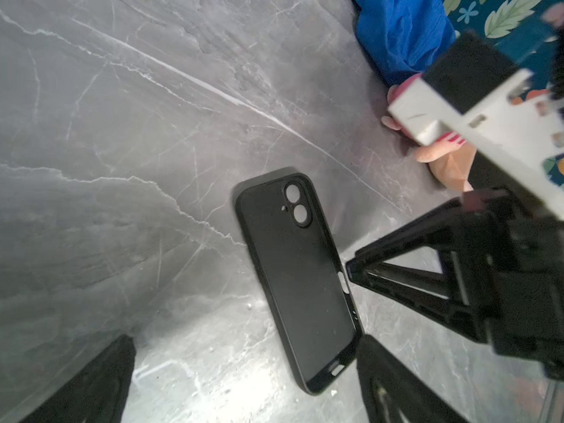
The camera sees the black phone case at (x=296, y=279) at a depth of 195 mm.
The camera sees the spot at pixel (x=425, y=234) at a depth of 153 mm.
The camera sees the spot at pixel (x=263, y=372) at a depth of 162 mm.
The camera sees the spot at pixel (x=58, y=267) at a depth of 108 mm.
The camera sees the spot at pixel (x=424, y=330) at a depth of 277 mm.
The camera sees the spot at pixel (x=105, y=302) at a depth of 117 mm.
